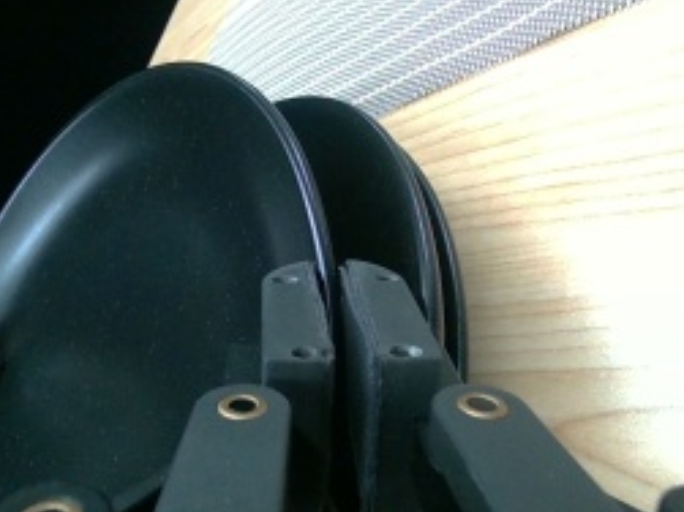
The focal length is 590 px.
**Which sits in front relative to the camera, the spot at pixel (44,28) or the spot at pixel (314,23)?**
The spot at pixel (314,23)

**Guess how far the spot at pixel (44,393) is from the lens.**
20.1 centimeters

**What is the direct line distance between the spot at pixel (371,437) and the spot at pixel (44,28)?**
125.6 centimeters

**Would you say the spot at pixel (292,290) or the spot at pixel (382,159) is farther from the camera?**
The spot at pixel (382,159)

**Which is closest to the camera between the spot at pixel (238,273) and the spot at pixel (371,437)?**
The spot at pixel (371,437)

